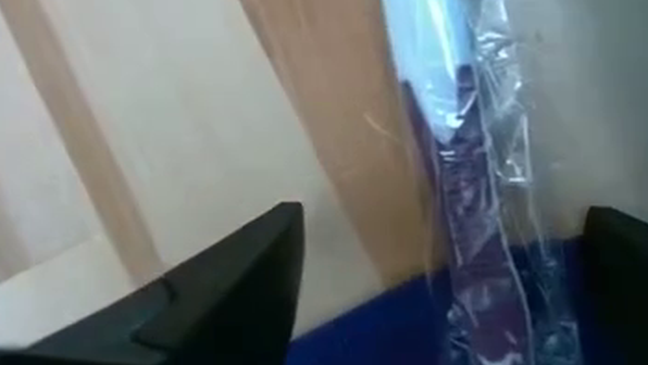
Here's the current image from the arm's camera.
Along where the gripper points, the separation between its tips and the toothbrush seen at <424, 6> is 10 mm.
